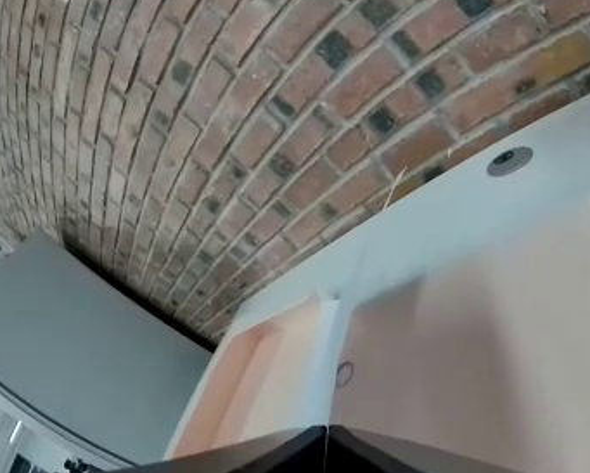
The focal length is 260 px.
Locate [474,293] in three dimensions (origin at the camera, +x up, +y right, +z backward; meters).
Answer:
(-0.039, 0.141, -0.173)

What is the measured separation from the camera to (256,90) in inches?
16.13

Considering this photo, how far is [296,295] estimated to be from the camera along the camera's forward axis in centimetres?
47.3

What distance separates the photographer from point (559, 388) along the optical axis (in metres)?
0.08

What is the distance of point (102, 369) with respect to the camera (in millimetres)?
711

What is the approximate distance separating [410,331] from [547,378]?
116 millimetres

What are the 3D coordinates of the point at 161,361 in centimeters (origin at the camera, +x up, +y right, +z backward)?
(-42.8, -50.2, -84.7)

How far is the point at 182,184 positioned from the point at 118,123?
0.646 ft

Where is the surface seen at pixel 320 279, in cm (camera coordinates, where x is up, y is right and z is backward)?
(-7.2, 4.3, -44.0)

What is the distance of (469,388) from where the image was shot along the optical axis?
0.396 ft

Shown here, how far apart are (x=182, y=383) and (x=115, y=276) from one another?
0.52m

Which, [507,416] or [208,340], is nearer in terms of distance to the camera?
[507,416]

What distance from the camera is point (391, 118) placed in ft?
1.20

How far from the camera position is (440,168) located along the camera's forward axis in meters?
0.38

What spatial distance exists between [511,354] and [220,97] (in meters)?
0.51

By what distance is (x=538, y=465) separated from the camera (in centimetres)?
6.0

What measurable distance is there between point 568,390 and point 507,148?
0.31 metres

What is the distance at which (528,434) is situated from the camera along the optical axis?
0.07m

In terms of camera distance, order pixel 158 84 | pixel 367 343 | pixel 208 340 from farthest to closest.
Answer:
1. pixel 208 340
2. pixel 158 84
3. pixel 367 343

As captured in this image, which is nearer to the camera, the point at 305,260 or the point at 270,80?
the point at 270,80

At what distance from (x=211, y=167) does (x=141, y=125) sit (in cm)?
18.0

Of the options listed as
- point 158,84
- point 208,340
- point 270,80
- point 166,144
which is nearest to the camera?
point 270,80

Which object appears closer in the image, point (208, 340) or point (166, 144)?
point (166, 144)
